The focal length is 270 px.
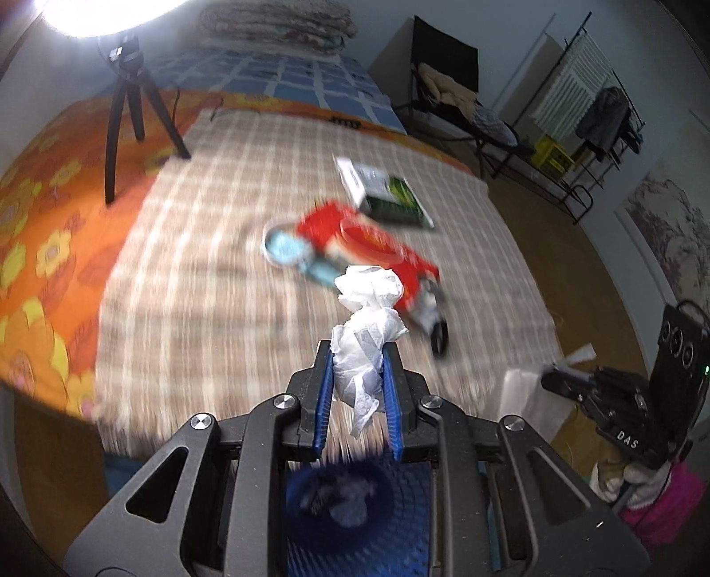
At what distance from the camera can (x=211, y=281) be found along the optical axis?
0.734 ft

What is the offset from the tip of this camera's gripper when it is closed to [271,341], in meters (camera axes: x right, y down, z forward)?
(-0.071, 0.016, 0.090)

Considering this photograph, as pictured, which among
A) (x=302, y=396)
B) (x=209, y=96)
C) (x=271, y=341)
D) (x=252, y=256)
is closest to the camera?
(x=302, y=396)

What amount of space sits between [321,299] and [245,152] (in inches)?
9.87

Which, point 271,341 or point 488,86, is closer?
point 271,341

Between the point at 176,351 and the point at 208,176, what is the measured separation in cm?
22.0

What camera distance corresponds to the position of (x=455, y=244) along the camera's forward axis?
407 mm

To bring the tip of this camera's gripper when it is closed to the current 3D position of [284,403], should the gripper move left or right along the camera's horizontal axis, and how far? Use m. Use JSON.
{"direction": "left", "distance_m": 0.022}

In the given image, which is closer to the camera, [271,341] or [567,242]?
[271,341]

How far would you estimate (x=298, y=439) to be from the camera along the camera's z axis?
0.07 metres

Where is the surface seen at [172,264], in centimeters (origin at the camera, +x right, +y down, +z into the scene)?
(-17.2, -1.6, 21.5)

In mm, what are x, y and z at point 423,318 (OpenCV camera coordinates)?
(69, 38, 274)

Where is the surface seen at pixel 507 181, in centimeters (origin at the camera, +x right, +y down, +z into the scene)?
(113.8, -74.9, 172.8)

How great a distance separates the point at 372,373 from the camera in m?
0.11

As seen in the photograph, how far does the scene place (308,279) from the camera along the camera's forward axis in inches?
10.43

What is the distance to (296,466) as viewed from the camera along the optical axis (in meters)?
0.18

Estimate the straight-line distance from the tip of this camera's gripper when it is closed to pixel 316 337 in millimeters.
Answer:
114

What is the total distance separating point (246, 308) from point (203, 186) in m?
0.17

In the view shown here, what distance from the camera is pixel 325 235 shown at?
0.830 feet

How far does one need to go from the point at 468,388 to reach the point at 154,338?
1.032ft

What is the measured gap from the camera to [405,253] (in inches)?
11.55

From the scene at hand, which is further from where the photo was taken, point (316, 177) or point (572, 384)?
point (316, 177)

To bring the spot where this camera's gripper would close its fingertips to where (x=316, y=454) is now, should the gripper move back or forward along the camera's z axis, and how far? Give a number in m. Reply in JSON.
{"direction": "back", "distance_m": 0.066}

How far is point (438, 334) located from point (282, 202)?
0.23 metres

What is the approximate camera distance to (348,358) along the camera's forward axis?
0.360ft

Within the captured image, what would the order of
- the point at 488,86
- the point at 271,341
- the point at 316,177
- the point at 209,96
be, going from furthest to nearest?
1. the point at 488,86
2. the point at 209,96
3. the point at 316,177
4. the point at 271,341

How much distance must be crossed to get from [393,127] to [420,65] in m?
0.93
